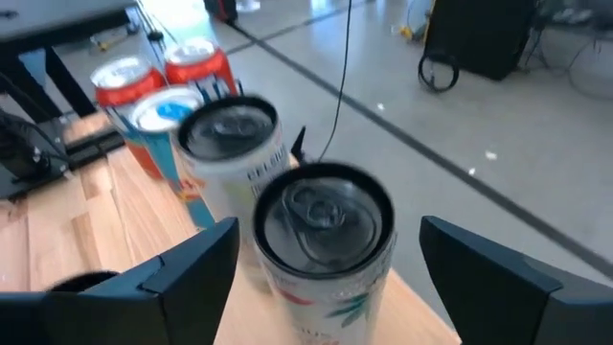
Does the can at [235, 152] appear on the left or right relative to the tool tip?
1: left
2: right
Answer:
1
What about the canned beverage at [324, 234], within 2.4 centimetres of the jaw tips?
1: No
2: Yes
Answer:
2
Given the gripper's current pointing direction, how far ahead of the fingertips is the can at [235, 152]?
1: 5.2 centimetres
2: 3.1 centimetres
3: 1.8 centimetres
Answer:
1
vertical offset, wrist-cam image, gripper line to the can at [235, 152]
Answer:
1.2 centimetres up
